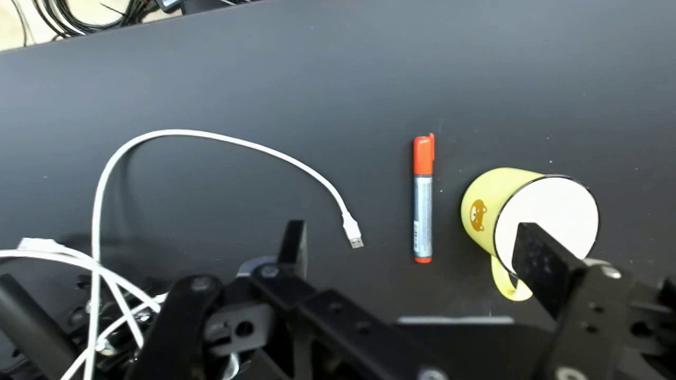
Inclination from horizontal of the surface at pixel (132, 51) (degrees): 0°
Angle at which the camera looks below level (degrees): 76°
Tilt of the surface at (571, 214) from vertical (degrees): 86°
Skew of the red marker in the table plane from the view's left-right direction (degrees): 88°
